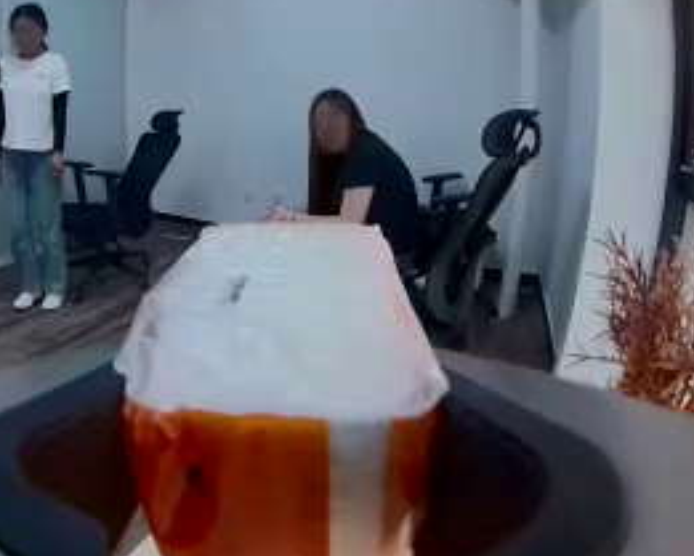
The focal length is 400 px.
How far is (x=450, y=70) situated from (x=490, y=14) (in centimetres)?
42.5

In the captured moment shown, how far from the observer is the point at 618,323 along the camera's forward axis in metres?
0.34

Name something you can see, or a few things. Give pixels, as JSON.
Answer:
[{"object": "tissue pack", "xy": [283, 352]}]

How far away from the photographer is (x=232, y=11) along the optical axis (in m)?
2.46

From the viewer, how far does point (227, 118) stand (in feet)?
9.29

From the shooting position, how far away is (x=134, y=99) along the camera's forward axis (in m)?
2.98

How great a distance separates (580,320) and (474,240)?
0.51 m

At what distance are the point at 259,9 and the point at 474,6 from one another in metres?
1.53

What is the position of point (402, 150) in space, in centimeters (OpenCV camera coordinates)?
(38.0, -81.3, 253.1)

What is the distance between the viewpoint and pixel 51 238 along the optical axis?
72.79 inches

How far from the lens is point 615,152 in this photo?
1.21m

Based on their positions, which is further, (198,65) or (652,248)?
(198,65)

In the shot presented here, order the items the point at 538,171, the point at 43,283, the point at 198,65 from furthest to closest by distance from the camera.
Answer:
the point at 198,65
the point at 538,171
the point at 43,283

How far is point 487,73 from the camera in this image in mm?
2178

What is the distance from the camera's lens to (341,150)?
141.8 cm

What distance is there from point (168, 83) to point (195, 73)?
0.971ft

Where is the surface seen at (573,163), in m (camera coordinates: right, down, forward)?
(1.041, -0.462, 1.691)

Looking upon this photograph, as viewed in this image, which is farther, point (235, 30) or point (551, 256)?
point (235, 30)
